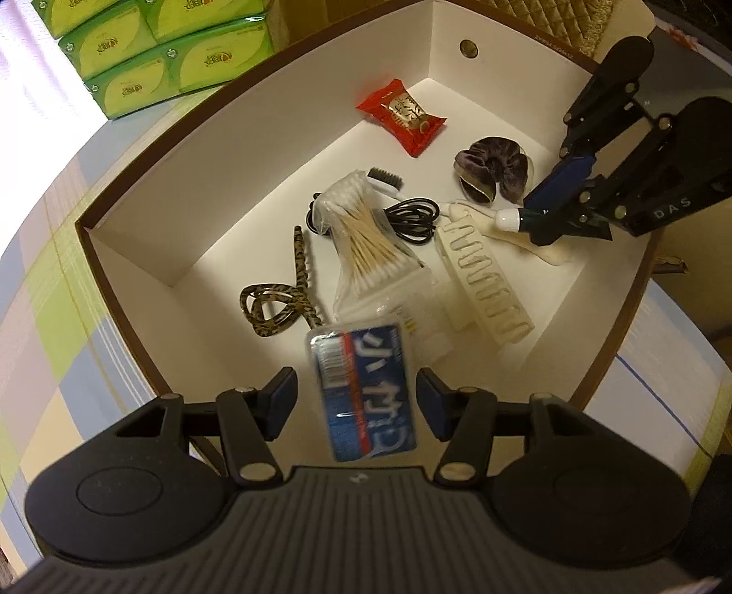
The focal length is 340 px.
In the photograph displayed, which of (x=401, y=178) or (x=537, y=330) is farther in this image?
(x=401, y=178)

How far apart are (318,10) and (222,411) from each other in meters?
0.73

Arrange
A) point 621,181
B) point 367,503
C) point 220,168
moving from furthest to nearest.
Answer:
point 220,168 > point 621,181 > point 367,503

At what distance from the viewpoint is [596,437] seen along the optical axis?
6.2 centimetres

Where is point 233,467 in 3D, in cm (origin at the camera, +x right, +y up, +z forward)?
(-2.7, -3.6, 6.1)

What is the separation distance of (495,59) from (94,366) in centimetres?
45.6

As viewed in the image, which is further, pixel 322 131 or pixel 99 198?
pixel 322 131

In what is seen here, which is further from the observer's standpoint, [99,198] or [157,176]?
[157,176]

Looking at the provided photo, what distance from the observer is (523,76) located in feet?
0.76

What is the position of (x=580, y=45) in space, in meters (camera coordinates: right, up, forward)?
(0.369, 0.424, 0.368)

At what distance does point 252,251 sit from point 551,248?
0.23 meters

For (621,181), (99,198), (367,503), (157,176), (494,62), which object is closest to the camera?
(367,503)

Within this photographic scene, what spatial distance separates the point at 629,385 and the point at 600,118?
0.666 feet

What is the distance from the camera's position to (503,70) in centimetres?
24.2

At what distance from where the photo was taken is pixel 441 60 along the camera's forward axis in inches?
11.14

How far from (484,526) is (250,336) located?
8.53 inches

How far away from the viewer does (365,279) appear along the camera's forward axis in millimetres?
231

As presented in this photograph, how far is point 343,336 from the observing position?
0.18 m

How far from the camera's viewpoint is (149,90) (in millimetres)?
308

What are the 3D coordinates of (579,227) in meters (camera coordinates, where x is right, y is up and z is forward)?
(0.134, 0.042, 0.178)

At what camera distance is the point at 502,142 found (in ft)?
0.78

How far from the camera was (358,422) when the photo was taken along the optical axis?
0.18 m

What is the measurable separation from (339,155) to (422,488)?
279 millimetres
